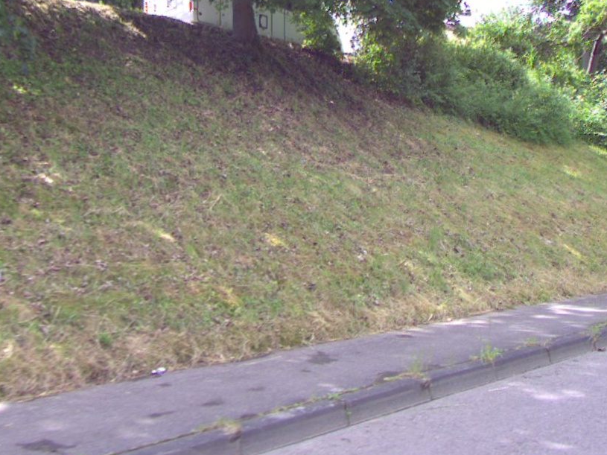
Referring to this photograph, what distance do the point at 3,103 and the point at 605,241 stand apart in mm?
10574

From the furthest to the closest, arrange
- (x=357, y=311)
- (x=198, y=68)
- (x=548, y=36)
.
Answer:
1. (x=548, y=36)
2. (x=198, y=68)
3. (x=357, y=311)

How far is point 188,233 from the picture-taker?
8.10 metres

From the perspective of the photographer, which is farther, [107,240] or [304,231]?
[304,231]

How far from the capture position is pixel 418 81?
65.6ft

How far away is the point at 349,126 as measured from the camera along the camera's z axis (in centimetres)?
1501

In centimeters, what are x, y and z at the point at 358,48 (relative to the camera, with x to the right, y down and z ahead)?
(141, -457, 1984)

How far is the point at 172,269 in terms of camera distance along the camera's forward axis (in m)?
7.08

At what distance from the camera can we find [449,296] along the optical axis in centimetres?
926

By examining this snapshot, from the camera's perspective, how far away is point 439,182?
13.7m

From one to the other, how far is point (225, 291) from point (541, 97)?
58.6 feet

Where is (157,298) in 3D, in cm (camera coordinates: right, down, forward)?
(-134, 62, 664)

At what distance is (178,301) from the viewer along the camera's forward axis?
668 centimetres

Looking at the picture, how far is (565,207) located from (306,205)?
277 inches

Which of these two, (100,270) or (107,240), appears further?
(107,240)

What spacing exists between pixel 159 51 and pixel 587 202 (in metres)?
9.45

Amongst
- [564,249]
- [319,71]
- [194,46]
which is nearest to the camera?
[564,249]

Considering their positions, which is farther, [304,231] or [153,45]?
[153,45]

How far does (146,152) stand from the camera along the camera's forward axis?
32.5ft

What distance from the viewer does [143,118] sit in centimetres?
1096

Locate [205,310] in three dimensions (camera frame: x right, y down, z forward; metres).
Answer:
(-0.91, 0.74, 6.80)

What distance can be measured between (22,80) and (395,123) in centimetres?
892

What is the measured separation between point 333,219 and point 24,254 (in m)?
4.76
